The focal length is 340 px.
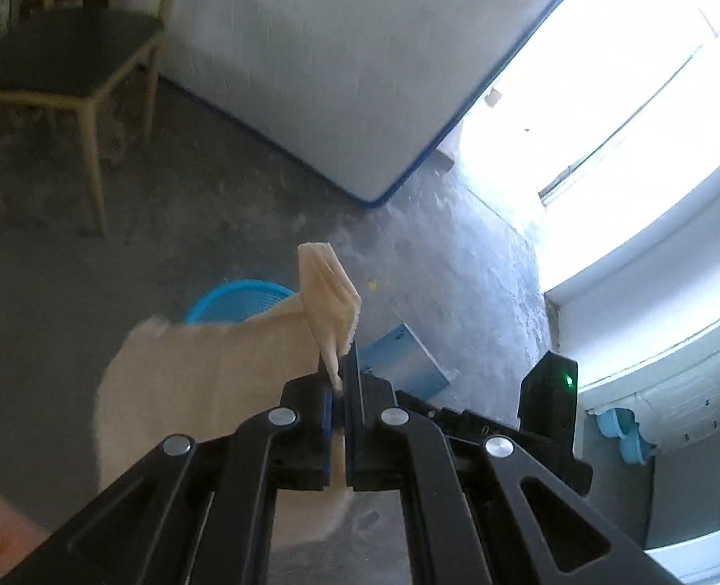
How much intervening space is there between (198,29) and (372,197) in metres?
0.809

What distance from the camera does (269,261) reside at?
81.8 centimetres

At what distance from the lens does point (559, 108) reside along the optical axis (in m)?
2.317

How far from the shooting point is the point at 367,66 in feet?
2.415

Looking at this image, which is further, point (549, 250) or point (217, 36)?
point (549, 250)

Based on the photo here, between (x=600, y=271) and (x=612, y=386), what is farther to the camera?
(x=600, y=271)

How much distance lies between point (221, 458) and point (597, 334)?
157.2cm

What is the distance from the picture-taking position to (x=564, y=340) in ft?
4.497

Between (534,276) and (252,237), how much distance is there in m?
1.347

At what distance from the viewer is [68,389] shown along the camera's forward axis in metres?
0.448

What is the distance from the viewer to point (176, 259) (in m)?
0.690

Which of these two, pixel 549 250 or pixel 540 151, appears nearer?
pixel 549 250

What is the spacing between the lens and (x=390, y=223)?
1.116m

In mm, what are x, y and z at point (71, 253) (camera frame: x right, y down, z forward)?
(-649, -77, 549)

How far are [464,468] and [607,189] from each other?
7.413ft

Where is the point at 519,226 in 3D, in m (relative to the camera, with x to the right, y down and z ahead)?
(0.893, -0.350, 1.698)

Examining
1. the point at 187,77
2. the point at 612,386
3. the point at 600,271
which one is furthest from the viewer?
the point at 600,271

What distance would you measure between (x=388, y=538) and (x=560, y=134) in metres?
3.285

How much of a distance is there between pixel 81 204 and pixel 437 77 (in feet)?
3.157

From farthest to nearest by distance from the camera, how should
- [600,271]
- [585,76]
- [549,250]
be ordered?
[585,76] → [549,250] → [600,271]

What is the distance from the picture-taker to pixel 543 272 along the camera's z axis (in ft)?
5.258

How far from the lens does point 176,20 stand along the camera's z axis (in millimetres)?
683

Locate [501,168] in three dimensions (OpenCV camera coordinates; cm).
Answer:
(94.6, -80.2, 197.8)
